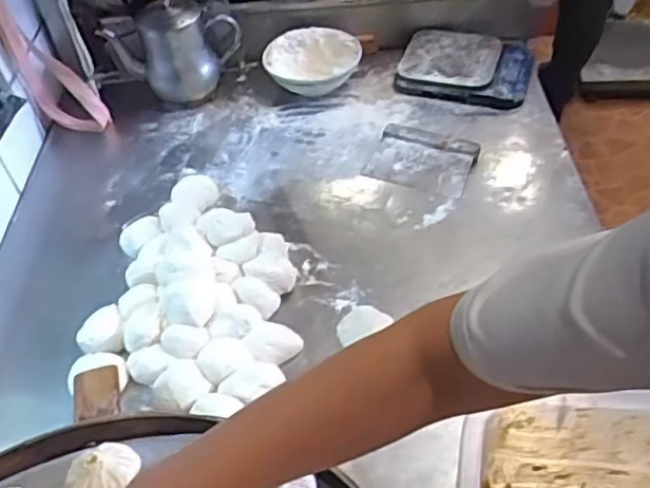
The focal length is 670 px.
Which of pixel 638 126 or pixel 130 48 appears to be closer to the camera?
pixel 130 48

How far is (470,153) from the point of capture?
940mm

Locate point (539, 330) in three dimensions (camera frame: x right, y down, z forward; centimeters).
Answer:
(11.5, 4.6, 35.9)

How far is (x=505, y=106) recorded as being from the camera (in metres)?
1.023

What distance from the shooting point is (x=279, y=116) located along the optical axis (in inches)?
42.20

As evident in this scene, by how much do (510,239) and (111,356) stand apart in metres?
0.499

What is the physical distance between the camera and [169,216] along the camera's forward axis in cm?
89.5

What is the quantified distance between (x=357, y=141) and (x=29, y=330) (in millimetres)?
526

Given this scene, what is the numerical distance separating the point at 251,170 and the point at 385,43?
1.207 feet

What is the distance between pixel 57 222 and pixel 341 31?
0.559 m

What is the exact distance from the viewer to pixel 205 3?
3.607 feet

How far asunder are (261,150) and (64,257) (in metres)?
0.321

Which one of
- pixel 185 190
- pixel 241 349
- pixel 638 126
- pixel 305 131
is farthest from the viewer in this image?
pixel 638 126

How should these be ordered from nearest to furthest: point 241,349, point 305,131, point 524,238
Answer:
point 241,349, point 524,238, point 305,131

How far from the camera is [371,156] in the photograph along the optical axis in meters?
0.972

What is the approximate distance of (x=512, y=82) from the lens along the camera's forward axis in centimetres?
104.6

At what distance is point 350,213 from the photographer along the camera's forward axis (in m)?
0.901

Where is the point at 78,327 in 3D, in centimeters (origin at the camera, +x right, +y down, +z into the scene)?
(-29.9, 10.2, 81.6)

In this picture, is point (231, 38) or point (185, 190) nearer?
point (185, 190)

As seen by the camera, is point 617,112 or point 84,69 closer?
point 84,69

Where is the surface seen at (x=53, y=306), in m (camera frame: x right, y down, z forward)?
(-0.341, 0.079, 0.843)

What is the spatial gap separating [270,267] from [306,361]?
125 millimetres

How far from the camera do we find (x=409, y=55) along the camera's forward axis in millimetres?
1099
